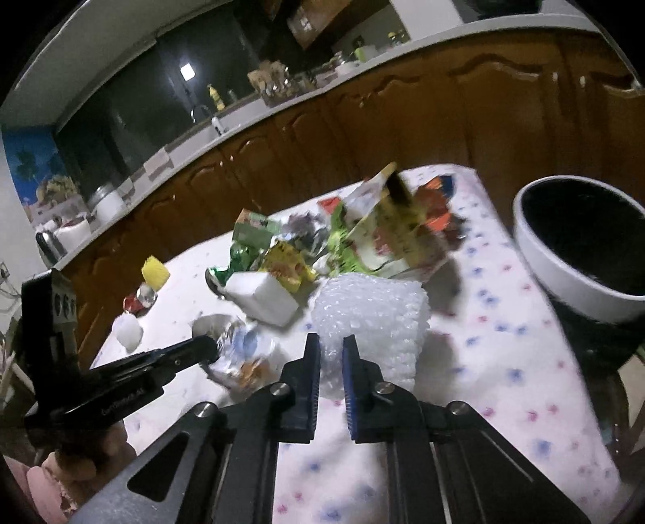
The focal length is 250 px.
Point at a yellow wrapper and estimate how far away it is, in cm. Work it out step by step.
Location: (283, 260)
Edge pixels: (267, 251), (308, 281)
Span in pixels = √((308 - 267)² + (281 - 251)²) = 51 px
True span ≈ 5.6 cm
Depth = focal length · true span / span in pixels = 250 · 5.6 / 51 = 27.5 cm
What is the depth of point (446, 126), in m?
0.652
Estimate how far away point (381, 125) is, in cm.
98.9
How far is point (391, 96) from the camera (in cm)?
77.9
